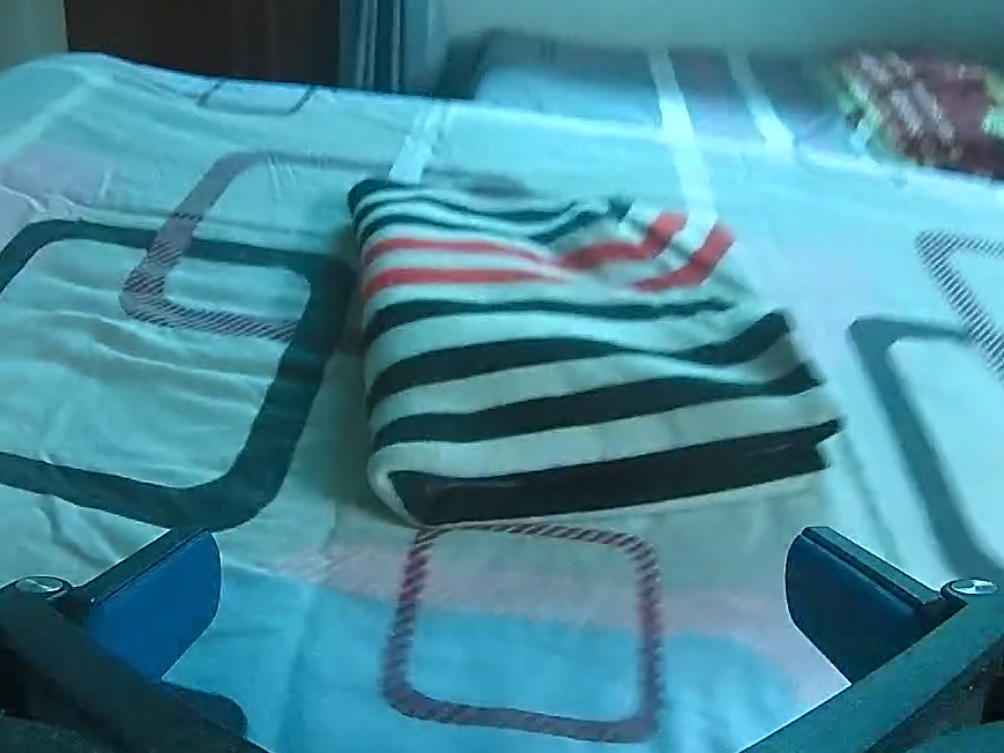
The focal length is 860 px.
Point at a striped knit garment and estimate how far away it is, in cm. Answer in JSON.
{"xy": [560, 358], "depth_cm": 40.1}
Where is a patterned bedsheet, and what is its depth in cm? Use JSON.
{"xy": [59, 322], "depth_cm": 46.2}
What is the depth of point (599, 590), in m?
0.350
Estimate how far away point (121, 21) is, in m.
2.127
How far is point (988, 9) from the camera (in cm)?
197.7
